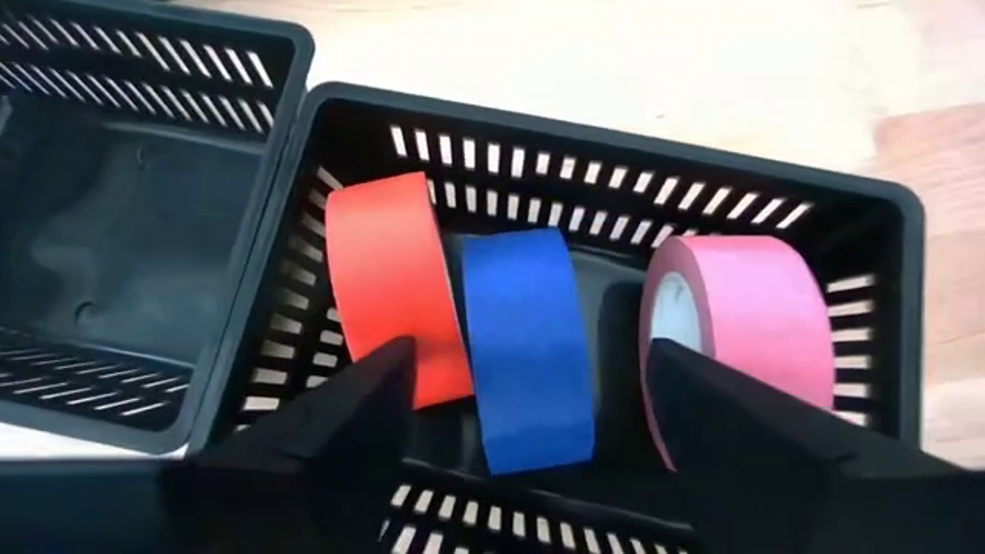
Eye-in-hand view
**Question:** Is the blue tape roll at 531,367 small enough across to fit a 2 inches opening?
(A) No
(B) Yes
**Answer:** (B) Yes

**Question:** Of the blue tape roll at 531,367 and the basket at 151,90, which is a longer way from the camera?
(A) the basket
(B) the blue tape roll
**Answer:** (A) the basket

**Question:** From the camera, how far is the orange roll at 388,271?
(A) 4.3 inches
(B) 9.3 inches
**Answer:** (A) 4.3 inches

**Question:** The blue tape roll at 531,367 — real length?
(A) 2.2 inches
(B) 1.3 inches
(C) 6.7 inches
(D) 3.8 inches
**Answer:** (A) 2.2 inches

